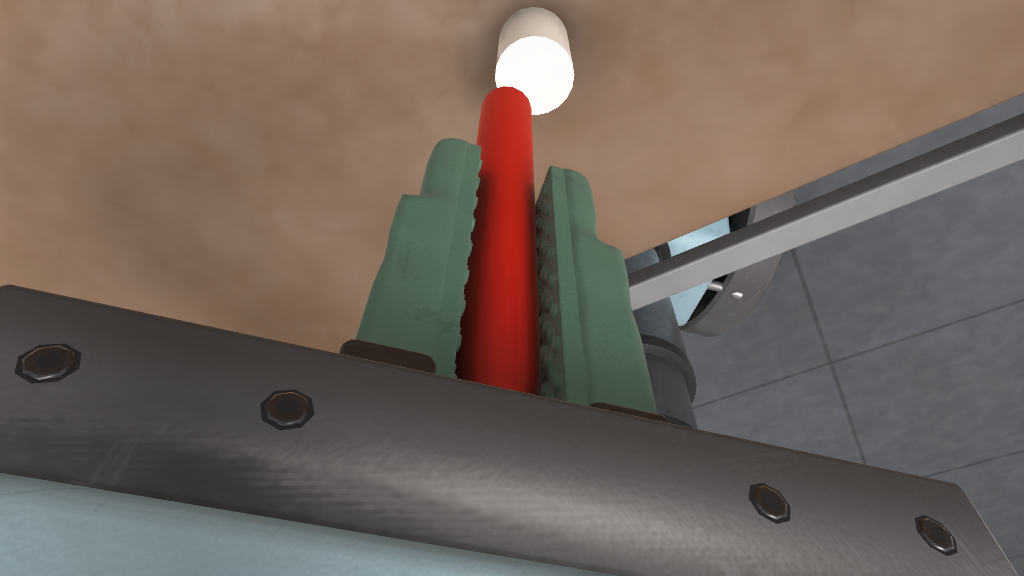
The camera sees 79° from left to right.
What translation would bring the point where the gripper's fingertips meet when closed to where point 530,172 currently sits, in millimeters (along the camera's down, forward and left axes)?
(-5, 4, -6)

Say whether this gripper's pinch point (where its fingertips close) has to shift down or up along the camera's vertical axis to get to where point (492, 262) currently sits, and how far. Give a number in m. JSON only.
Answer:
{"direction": "down", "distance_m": 0.019}

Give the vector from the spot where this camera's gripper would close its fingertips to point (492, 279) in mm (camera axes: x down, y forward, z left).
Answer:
(22, -38, 2)

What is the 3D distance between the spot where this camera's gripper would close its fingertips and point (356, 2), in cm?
21.6

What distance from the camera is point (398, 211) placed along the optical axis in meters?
0.112

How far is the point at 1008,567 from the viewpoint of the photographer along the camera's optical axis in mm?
69

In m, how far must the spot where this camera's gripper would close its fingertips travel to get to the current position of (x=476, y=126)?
0.214

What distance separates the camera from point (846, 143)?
355 millimetres

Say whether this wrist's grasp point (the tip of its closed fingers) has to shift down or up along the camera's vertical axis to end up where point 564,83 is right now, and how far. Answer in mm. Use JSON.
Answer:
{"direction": "up", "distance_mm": 70}

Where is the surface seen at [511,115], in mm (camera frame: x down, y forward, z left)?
(-48, 175, 0)

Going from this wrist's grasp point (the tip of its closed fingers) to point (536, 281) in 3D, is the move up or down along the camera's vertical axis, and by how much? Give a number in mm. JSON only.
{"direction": "down", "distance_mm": 22}

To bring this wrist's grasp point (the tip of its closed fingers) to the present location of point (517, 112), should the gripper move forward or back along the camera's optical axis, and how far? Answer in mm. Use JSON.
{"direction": "forward", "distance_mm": 28}

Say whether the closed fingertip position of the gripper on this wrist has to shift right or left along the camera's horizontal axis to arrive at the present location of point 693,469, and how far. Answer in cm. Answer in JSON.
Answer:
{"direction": "right", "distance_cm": 2.1}

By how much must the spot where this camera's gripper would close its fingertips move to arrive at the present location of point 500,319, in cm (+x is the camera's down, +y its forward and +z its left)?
(2.9, -4.7, 0.0)

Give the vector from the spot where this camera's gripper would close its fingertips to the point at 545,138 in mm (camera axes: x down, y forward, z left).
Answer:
(-62, 205, -21)

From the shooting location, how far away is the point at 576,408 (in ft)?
0.227

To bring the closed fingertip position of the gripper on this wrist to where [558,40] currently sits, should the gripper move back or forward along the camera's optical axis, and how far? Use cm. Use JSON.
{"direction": "forward", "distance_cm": 12.9}

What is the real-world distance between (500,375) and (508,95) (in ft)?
0.382
